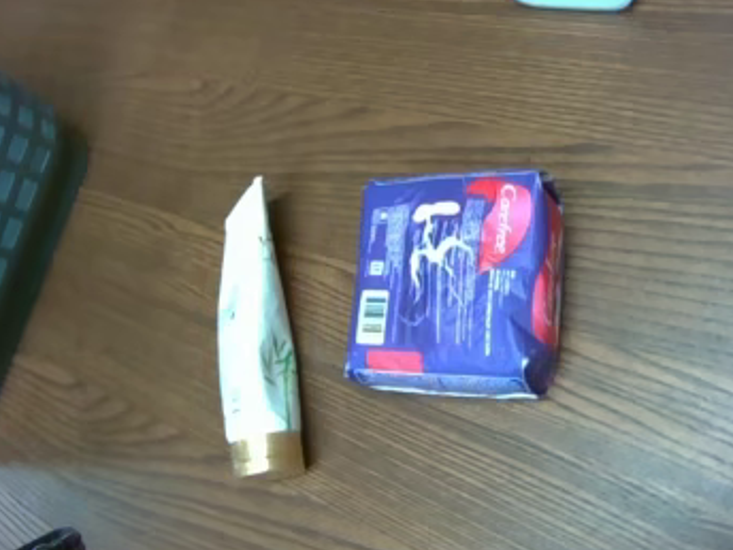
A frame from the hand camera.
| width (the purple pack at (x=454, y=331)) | 124 mm |
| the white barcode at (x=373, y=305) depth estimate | 422 mm |
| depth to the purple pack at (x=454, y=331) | 392 mm |
